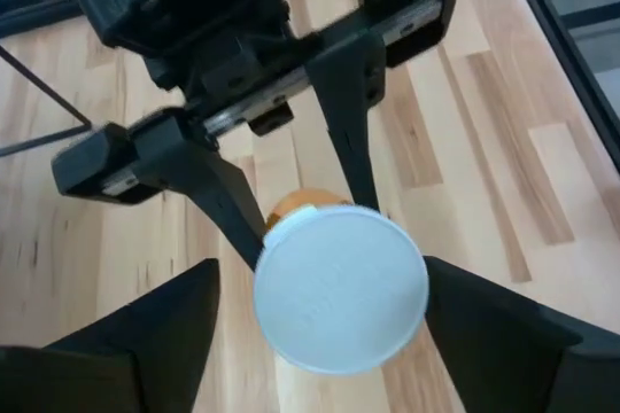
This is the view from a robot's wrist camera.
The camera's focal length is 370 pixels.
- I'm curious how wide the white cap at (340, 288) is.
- 4.4 cm
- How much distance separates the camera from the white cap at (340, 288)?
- 9.1 cm
